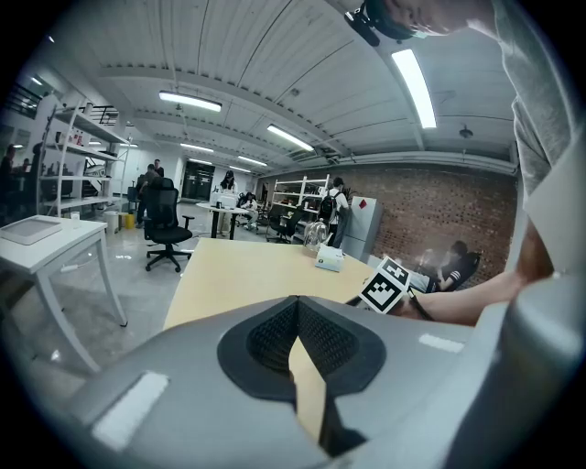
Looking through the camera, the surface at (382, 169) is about 2.76 meters away.
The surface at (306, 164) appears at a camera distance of 4.59 meters.
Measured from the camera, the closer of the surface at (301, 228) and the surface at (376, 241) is the surface at (376, 241).
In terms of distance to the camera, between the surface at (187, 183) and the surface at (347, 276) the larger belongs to the surface at (187, 183).
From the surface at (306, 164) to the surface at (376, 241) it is 3.44 meters.
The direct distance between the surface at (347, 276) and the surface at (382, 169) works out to 3.22 meters.
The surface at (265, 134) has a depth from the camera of 3.37 meters.
